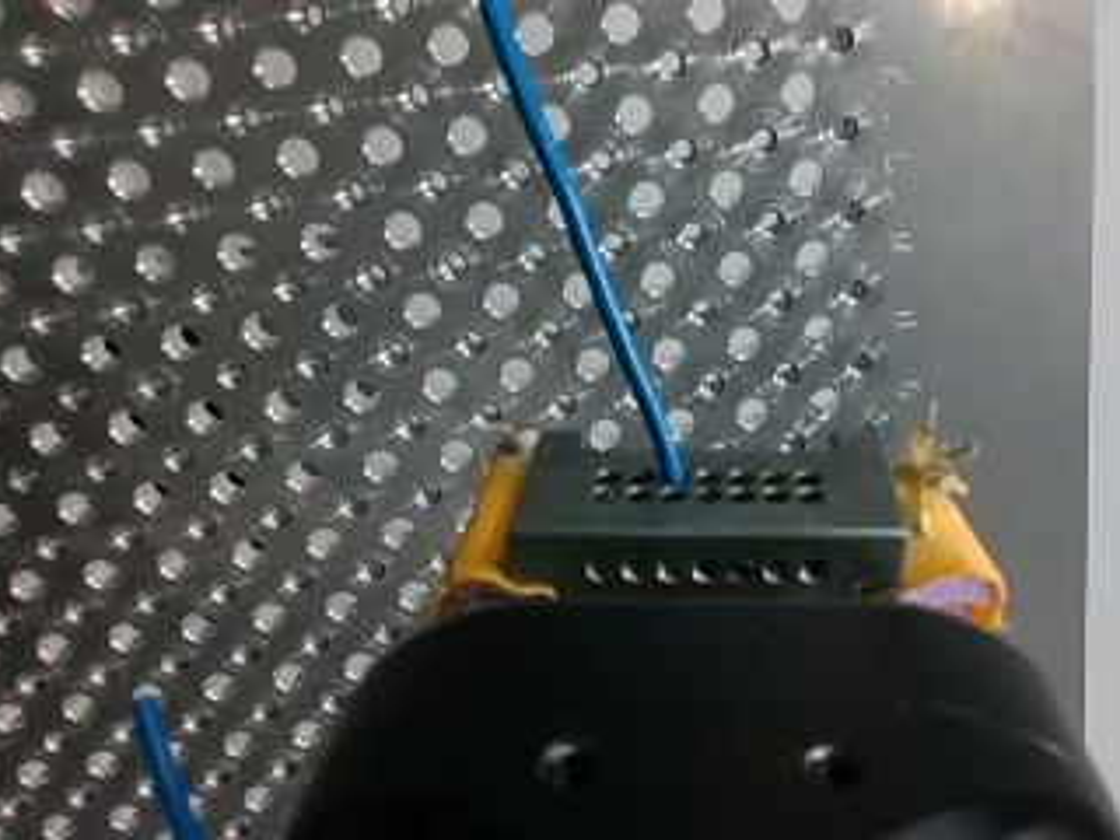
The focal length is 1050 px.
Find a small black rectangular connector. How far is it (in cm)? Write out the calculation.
Location: (782, 523)
Opposite edges: (516, 514), (897, 514)
Size in the image = 897 - 516 = 381 px
Real size ≈ 4.1 cm
Distance = focal length * real size / size in the image = 1050 * 4.1 / 381 = 11.3 cm
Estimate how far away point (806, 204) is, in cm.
29.2
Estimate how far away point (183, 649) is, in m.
0.297
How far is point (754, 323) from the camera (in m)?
0.304
